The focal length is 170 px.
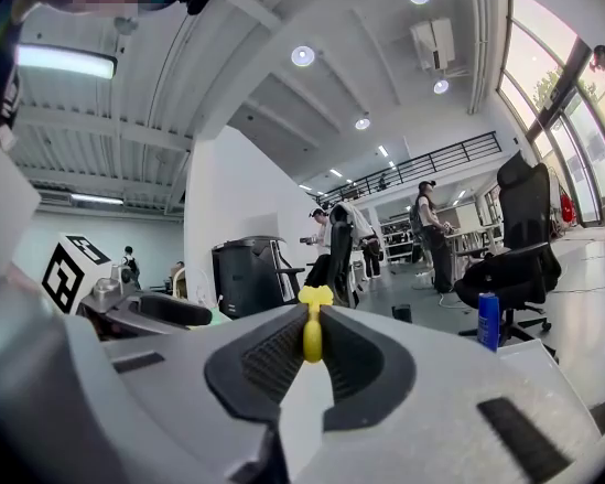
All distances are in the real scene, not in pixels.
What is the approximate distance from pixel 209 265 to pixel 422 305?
245.9 cm

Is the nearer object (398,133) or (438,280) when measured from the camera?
(438,280)

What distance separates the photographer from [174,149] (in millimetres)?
1717

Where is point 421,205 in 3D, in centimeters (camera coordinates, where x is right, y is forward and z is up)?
(166.7, 194.1, 47.8)

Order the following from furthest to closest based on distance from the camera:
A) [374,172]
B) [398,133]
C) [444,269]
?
[374,172] → [398,133] → [444,269]

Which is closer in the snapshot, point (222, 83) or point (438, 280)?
point (222, 83)

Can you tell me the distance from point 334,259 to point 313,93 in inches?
199.12

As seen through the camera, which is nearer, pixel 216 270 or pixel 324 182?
pixel 216 270

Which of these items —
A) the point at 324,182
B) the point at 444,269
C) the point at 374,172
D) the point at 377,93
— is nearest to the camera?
the point at 444,269

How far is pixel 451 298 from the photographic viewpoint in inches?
61.32

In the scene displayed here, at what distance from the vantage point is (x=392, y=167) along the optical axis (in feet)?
16.61

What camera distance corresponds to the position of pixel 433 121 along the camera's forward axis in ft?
11.78

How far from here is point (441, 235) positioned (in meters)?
1.83

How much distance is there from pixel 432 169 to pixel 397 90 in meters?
2.79

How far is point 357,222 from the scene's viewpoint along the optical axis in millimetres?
1181

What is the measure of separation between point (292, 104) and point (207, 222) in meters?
4.59

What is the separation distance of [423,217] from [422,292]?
1.13 m

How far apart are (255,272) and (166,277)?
323.6cm

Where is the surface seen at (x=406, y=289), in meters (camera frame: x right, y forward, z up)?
(1.760, 2.515, -0.858)

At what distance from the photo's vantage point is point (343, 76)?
3064mm

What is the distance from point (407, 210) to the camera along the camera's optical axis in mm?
5441

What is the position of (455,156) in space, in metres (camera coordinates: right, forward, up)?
(4.906, 3.574, 2.639)

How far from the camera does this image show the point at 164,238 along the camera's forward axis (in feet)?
11.15
